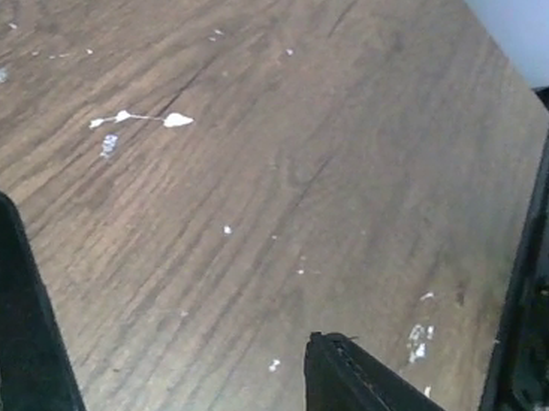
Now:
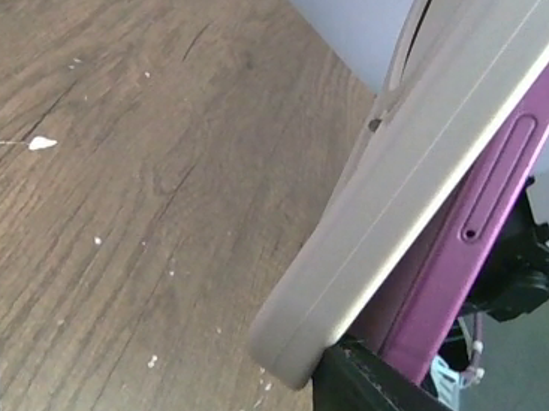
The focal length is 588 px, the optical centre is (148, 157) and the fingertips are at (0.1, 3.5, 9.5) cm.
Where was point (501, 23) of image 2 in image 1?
out of view
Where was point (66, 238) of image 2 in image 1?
[196, 224]
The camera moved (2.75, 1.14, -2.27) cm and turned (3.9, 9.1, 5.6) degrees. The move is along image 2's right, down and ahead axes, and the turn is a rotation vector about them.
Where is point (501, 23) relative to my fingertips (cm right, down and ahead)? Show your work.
Match in image 1: out of view, so can't triangulate
Depth by eye ≈ 8.0 cm
Right of the camera = (x − centre x) × depth ÷ focal length = (501 − 148) × 8.0 ÷ 588 = 4.8 cm
Down from the camera = (y − centre y) × depth ÷ focal length = (23 − 157) × 8.0 ÷ 588 = -1.8 cm
From the fingertips = (right, down, depth) − fingertips = (4.8, -1.8, 8.0) − (0.1, 3.5, 9.5) = (4.7, -5.3, -1.5) cm
Between the fingers? no
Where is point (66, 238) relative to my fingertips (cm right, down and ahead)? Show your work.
Match in image 1: (196, 224)
Lens distortion: small
Without the rotation = (196, 224) rotated by (-3.9, -9.1, -5.6) degrees = (111, 264)
Shift in x = 111 − 66 = 45 px
Pixels from centre = 111 − 148 = -37 px
Depth = (focal length × move right − pixels from centre × move ahead) ÷ shift = (588 × 2.75 − (-37) × (-2.27)) ÷ 45 = (1617 − 83.99) ÷ 45 = 1533.01 ÷ 45 = 34.1 cm
Right of the camera = (x − centre x) × depth ÷ focal length = (66 − 148) × 34.1 ÷ 588 = -4.8 cm
Down from the camera = (y − centre y) × depth ÷ focal length = (238 − 157) × 34.1 ÷ 588 = 4.7 cm
From the fingertips = (right, down, depth) − fingertips = (-4.8, 4.7, 34.1) − (0.1, 3.5, 9.5) = (-4.9, 1.2, 24.6) cm
Between the fingers? no
